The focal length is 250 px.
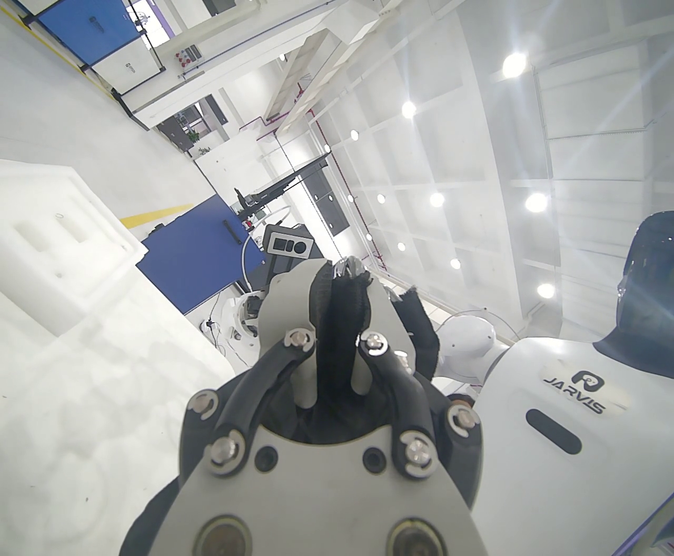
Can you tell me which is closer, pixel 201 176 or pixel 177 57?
pixel 177 57

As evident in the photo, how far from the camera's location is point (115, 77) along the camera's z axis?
332.1 centimetres

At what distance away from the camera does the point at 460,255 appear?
14.957 feet

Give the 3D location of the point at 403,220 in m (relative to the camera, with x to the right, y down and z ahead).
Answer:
(1.795, -1.361, 5.513)

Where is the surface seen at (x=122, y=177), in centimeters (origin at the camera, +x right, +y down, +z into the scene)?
(-197.8, -104.3, 239.3)

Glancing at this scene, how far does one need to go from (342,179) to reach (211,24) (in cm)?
404.6

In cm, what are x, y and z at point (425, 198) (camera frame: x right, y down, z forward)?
(191.3, -154.9, 459.4)

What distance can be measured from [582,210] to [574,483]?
142.27 inches

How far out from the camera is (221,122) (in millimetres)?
5941

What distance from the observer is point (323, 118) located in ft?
20.240

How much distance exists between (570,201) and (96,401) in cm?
399.2

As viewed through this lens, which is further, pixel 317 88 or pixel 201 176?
pixel 201 176

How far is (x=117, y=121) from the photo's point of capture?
3.267 m

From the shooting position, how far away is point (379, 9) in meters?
2.933

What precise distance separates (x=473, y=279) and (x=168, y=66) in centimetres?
625.0

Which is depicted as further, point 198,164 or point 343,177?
point 343,177

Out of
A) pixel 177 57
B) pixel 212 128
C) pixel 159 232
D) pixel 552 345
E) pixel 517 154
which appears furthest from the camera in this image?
pixel 212 128

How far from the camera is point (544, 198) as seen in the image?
2869mm

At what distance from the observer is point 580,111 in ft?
6.962

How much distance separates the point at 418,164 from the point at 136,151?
432.4 centimetres

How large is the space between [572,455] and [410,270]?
6336mm

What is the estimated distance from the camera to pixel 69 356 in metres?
0.267

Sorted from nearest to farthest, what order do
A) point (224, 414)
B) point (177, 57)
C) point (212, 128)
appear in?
1. point (224, 414)
2. point (177, 57)
3. point (212, 128)
